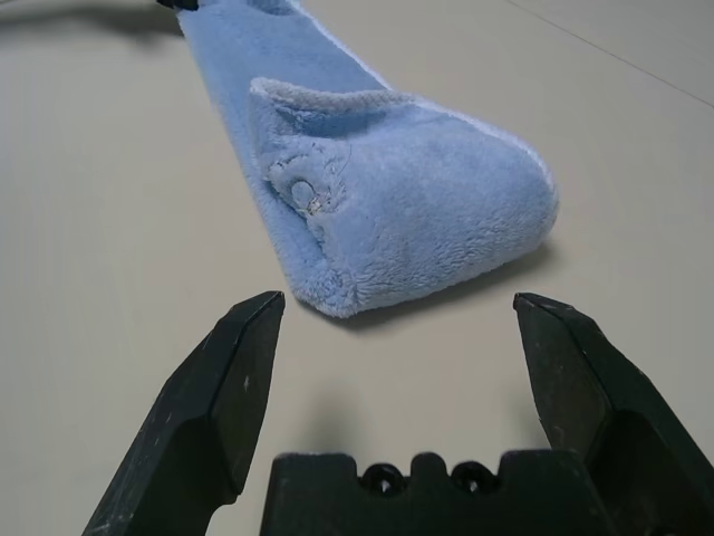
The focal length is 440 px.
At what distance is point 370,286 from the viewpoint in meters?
0.169

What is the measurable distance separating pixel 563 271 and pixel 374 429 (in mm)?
132

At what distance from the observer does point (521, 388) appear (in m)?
0.181

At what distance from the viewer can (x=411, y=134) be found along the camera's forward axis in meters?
0.204

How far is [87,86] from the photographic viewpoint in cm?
31.3

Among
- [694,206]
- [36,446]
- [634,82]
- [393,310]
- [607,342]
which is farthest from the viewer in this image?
[634,82]

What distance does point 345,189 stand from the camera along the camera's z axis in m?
0.173

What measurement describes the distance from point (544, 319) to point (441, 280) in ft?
0.253

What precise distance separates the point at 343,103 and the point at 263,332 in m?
0.141

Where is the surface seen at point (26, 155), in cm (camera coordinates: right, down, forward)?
(-19.1, -6.7, 25.5)

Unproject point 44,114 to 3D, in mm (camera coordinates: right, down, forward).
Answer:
(-202, -101, 285)

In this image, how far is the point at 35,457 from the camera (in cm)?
14.9

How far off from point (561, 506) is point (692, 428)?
160 millimetres

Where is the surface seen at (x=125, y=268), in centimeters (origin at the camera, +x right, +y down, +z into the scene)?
(-10.7, 0.0, 20.6)

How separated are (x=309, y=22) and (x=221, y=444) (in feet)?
1.142

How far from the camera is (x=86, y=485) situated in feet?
0.476

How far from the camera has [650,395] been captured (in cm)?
7.9

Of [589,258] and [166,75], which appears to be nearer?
[589,258]

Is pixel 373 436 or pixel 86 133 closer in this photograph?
pixel 373 436

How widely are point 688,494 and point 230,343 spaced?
0.083 metres

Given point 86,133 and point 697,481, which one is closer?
point 697,481

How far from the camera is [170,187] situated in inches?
9.71

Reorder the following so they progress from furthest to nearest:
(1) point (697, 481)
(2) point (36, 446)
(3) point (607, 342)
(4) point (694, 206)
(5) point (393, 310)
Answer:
(4) point (694, 206)
(5) point (393, 310)
(2) point (36, 446)
(3) point (607, 342)
(1) point (697, 481)
